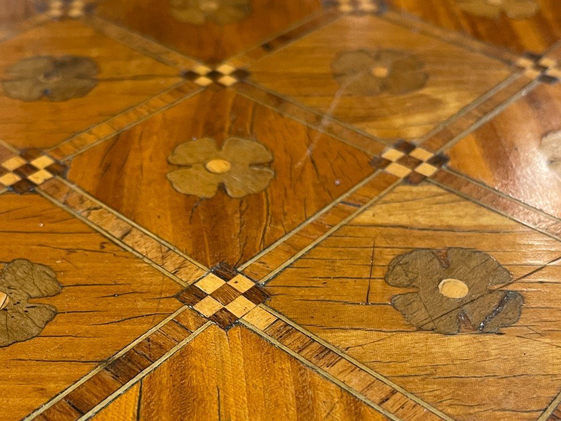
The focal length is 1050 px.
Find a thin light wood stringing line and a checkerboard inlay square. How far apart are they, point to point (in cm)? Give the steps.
Thin light wood stringing line: at (359, 394), depth: about 28.9 cm
Checkerboard inlay square: at (223, 295), depth: about 31.5 cm
Difference across the image: about 4.6 cm
Depth difference = 31.5 - 28.9 = 2.6 cm
Straight-line distance = sqrt(difference across the image^2 + depth difference^2) = sqrt(4.6^2 + 2.6^2) = 5.3 cm
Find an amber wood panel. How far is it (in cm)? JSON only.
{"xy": [219, 214], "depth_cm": 34.1}
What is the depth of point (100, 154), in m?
0.36
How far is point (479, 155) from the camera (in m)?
0.36
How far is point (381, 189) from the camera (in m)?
0.35
